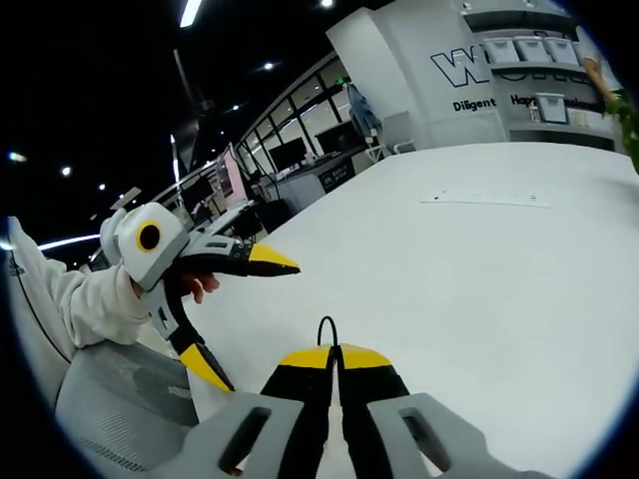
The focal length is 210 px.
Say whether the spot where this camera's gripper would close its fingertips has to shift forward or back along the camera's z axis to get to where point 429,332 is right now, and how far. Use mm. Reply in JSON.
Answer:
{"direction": "forward", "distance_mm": 57}

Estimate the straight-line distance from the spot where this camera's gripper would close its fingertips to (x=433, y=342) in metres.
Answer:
0.112

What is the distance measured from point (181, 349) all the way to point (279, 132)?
503.6 centimetres

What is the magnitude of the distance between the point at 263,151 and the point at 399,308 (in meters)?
5.486

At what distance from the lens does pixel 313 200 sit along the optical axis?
234.5 cm

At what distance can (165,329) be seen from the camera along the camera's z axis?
13.5cm

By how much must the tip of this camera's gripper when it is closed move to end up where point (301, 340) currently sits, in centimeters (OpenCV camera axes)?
(-4.0, 6.0, 12.2)

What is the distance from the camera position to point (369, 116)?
6.654 ft

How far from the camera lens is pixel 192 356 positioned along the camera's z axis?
12.5 cm

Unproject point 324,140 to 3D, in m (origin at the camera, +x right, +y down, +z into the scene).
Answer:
(-0.076, -1.764, 3.248)

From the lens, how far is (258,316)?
32.7cm

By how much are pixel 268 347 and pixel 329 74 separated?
3.920 m

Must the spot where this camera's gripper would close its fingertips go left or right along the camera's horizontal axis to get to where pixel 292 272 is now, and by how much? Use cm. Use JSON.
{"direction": "left", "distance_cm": 3.9}

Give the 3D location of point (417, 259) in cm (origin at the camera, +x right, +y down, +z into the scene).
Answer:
(12.7, 2.1, 28.6)

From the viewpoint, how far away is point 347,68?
1.837 m

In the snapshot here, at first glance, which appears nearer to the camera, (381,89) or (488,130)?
(488,130)

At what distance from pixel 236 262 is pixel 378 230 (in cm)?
29.3

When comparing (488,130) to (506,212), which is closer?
(506,212)

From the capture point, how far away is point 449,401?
0.114m

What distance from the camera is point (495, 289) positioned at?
178mm

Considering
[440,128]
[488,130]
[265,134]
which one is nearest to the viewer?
[488,130]

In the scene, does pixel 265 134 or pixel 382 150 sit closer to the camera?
pixel 382 150

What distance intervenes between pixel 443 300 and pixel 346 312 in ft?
0.395

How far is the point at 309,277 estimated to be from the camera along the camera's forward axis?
1.206 feet

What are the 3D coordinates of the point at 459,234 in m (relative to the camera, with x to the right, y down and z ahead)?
(0.205, -0.017, 0.288)

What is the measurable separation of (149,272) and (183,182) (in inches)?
226.37

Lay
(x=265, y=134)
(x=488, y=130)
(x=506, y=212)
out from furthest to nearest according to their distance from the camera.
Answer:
1. (x=265, y=134)
2. (x=488, y=130)
3. (x=506, y=212)
